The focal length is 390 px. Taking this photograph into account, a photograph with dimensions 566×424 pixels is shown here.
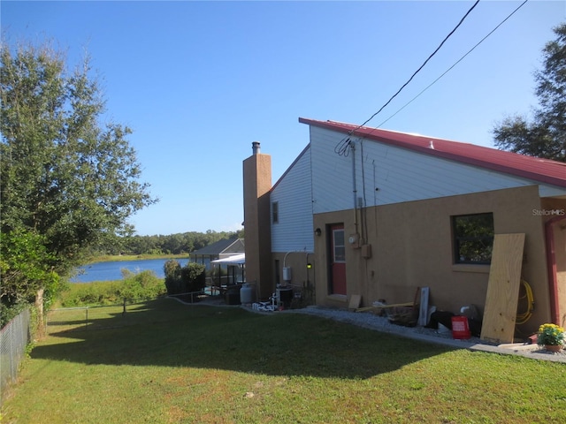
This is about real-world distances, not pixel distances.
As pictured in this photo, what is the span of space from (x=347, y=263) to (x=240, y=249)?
18.5m

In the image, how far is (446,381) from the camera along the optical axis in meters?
5.02

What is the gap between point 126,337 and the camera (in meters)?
12.2

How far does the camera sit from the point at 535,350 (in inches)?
239

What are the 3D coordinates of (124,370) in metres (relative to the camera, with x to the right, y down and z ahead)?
(-3.15, 3.15, 7.73)

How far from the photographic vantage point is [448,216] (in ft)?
27.4

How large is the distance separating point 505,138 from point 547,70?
155 inches

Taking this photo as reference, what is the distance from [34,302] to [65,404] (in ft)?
27.0

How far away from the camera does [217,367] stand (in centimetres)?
697

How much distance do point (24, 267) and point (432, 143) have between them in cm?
1080

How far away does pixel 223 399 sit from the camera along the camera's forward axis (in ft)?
17.5

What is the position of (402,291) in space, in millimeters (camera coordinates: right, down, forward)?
(2921, 1929, 9492)

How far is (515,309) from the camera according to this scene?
672cm

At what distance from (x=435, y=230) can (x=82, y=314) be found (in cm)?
2015

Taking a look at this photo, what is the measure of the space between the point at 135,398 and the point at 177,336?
5.29 meters

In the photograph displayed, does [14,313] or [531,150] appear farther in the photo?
[531,150]

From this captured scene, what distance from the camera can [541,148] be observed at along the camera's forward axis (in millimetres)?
20938

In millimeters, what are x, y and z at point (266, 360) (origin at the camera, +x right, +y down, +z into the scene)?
(-292, 2664, 6961)

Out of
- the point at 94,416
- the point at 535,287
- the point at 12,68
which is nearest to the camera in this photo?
the point at 94,416

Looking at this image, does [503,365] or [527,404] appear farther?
[503,365]

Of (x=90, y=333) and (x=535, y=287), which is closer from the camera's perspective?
(x=535, y=287)

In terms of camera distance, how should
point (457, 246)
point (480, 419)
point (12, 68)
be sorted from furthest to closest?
point (12, 68) → point (457, 246) → point (480, 419)

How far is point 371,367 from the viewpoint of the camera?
19.3 ft
